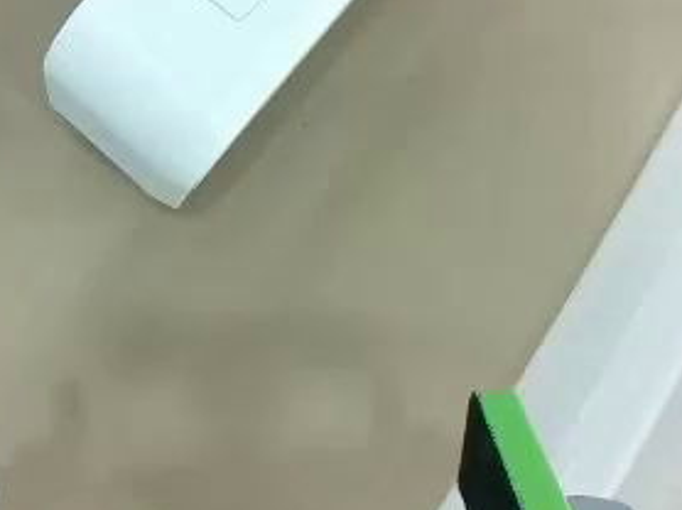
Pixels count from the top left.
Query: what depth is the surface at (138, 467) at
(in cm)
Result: 26 cm
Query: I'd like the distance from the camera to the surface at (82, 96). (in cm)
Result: 20 cm
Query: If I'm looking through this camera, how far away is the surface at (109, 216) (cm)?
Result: 26 cm
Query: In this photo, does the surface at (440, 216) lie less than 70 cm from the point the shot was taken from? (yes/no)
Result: Yes
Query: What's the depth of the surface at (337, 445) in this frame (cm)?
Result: 28 cm
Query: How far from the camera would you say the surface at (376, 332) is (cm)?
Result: 28 cm
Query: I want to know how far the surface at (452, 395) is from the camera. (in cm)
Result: 29 cm
